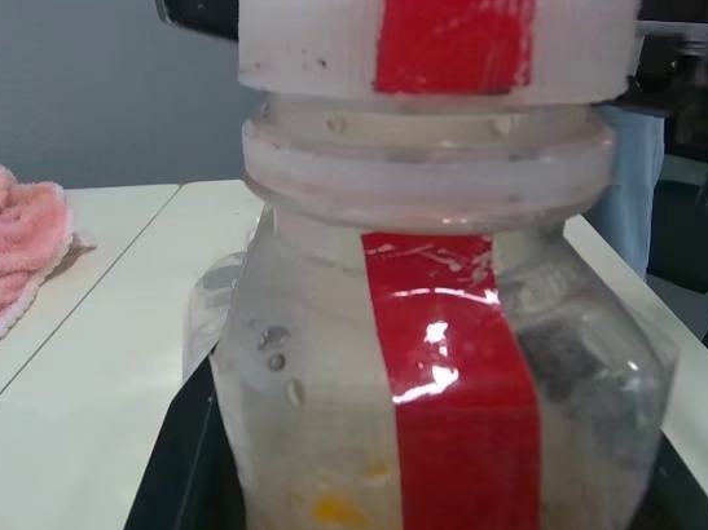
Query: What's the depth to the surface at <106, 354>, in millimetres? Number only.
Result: 303
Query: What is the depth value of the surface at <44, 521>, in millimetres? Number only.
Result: 208
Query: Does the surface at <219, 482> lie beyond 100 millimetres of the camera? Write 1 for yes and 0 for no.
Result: 0
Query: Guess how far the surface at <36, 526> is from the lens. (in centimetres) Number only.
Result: 20.5
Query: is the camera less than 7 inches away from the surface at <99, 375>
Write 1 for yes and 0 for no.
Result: 0
